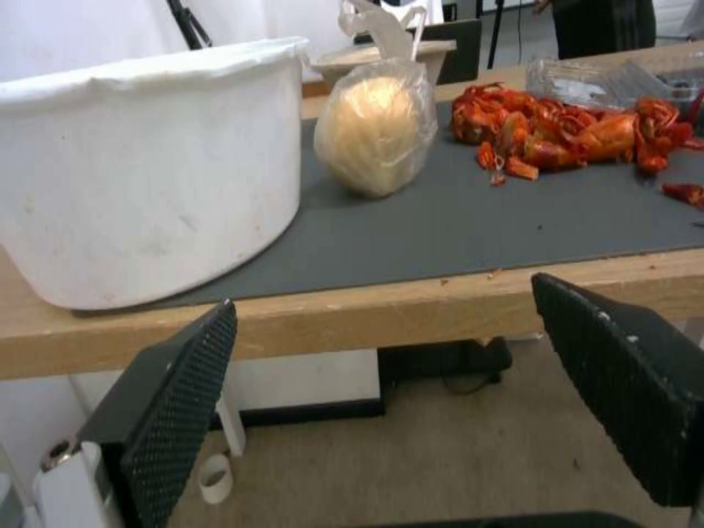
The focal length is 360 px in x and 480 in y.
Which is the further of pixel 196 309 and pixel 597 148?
pixel 597 148

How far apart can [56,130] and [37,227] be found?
4.3cm

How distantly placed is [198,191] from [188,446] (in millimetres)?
117

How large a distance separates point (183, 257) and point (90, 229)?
4.2 centimetres

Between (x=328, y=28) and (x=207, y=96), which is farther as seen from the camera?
(x=328, y=28)

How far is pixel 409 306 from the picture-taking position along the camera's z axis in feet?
0.557

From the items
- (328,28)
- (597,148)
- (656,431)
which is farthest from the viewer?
(328,28)

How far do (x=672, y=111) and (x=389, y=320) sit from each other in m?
0.253

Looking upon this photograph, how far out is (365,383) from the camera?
3.664 feet

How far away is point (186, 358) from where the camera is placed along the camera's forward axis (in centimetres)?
8.8

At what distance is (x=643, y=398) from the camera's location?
0.234ft

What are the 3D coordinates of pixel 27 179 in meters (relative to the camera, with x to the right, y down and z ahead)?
(-0.139, -0.029, 0.152)

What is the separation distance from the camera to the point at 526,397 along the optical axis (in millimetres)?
1166

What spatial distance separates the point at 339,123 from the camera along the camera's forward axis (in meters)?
0.237

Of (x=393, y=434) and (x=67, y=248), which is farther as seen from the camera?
(x=393, y=434)

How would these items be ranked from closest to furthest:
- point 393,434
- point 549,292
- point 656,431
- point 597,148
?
point 656,431
point 549,292
point 597,148
point 393,434

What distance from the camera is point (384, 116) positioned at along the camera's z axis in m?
0.238

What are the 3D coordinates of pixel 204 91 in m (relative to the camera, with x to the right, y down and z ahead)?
(-0.067, -0.061, 0.162)

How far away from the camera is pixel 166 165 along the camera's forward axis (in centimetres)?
16.5

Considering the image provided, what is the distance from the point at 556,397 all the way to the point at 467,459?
1.203 ft

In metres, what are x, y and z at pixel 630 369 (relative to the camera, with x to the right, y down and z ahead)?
(0.059, 0.016, 0.075)

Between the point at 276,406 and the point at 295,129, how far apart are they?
1.041m

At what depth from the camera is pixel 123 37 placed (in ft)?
2.496
